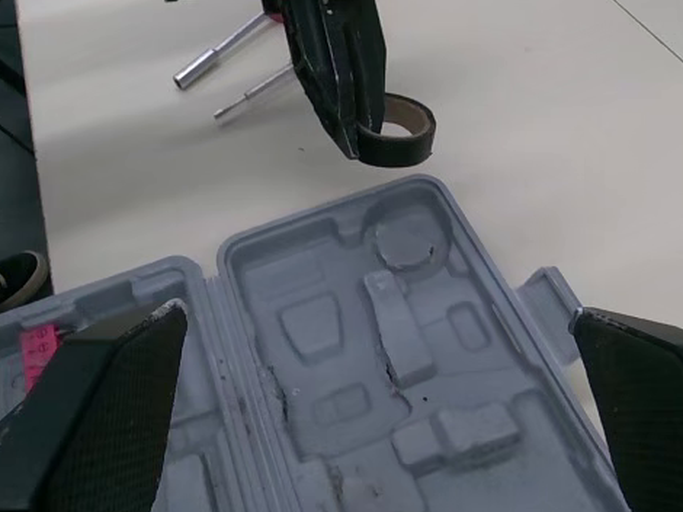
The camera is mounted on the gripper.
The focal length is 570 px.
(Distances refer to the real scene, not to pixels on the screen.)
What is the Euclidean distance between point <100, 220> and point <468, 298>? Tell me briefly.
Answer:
Around 20.5 centimetres, point to point.
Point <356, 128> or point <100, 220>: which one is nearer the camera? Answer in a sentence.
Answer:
Point <356, 128> is nearer.
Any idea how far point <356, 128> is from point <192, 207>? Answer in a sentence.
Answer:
They're about 13.5 centimetres apart.
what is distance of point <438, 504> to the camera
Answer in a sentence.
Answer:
It's roughly 21.8 centimetres from the lens.
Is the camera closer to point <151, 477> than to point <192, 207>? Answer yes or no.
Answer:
yes
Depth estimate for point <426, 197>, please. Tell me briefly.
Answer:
29.0 centimetres.
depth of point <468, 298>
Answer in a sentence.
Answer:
I'd say 26.5 centimetres.
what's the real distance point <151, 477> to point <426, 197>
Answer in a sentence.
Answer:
It's about 22.8 centimetres.
